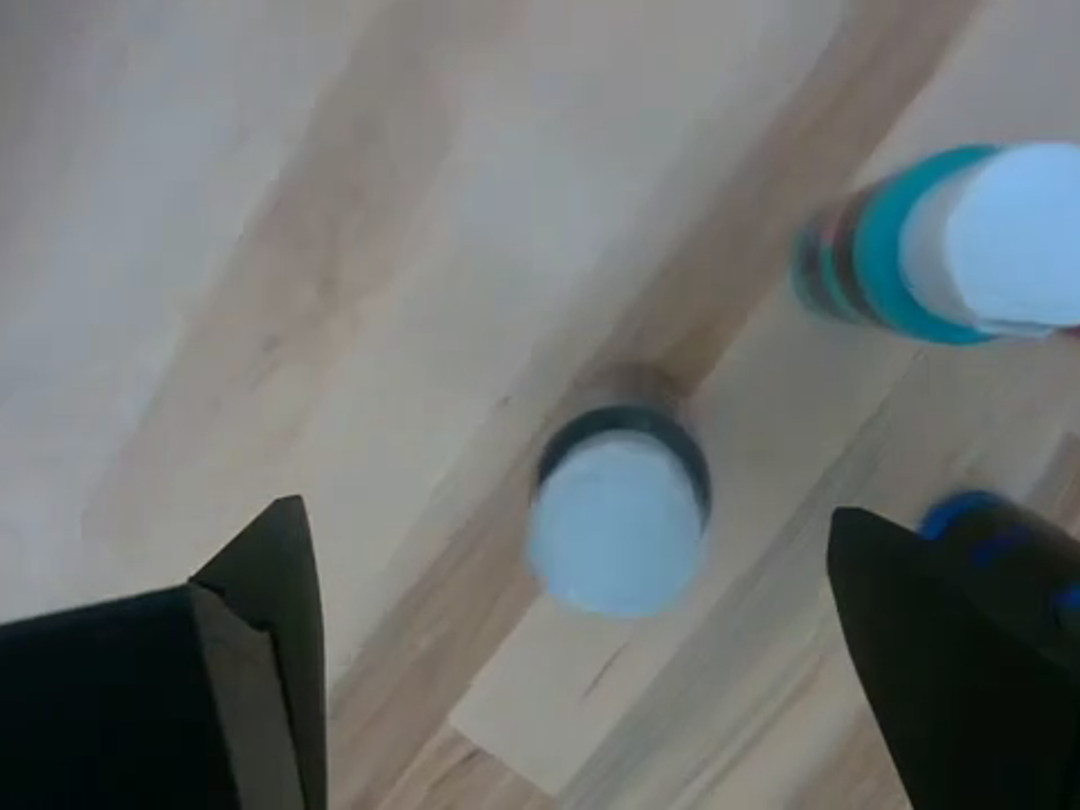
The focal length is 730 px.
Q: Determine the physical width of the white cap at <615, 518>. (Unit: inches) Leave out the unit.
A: 1.0
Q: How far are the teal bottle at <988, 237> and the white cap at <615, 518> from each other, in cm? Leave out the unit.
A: 6.6
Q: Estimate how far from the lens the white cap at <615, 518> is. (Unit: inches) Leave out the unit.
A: 4.4
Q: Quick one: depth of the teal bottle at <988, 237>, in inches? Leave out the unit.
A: 4.0
